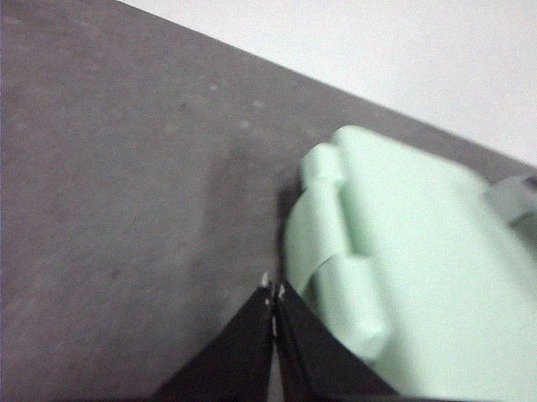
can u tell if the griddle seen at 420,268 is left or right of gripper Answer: right
